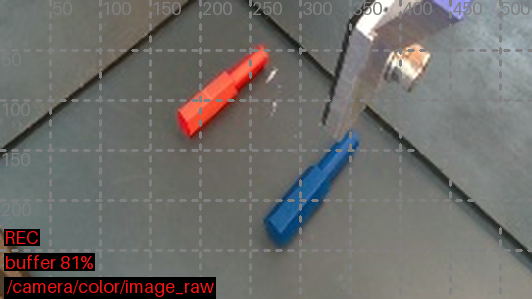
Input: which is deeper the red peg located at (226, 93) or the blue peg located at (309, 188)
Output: the red peg
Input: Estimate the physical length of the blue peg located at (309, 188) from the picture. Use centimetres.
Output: 10.1 centimeters
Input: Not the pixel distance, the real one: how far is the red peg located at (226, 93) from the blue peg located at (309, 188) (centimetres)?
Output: 10.1 centimeters
